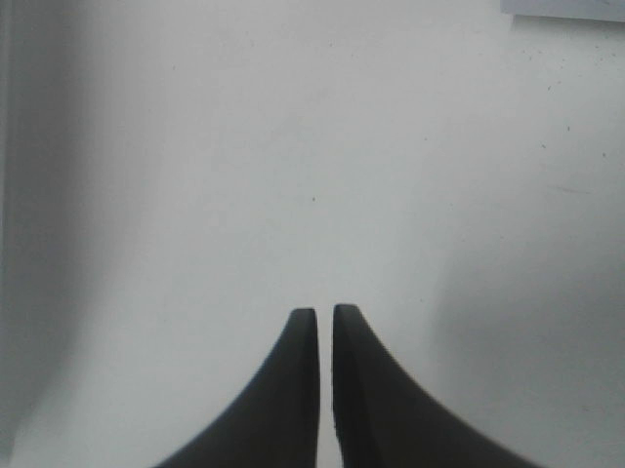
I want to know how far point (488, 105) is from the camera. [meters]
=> Roughly 0.218 m.
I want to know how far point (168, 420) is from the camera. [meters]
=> Roughly 0.230 m.
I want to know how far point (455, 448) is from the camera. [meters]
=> Roughly 0.065 m.
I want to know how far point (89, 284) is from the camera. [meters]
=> Roughly 0.257 m.
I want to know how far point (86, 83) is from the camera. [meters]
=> Roughly 0.286 m.
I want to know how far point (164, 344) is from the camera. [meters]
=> Roughly 0.238 m.
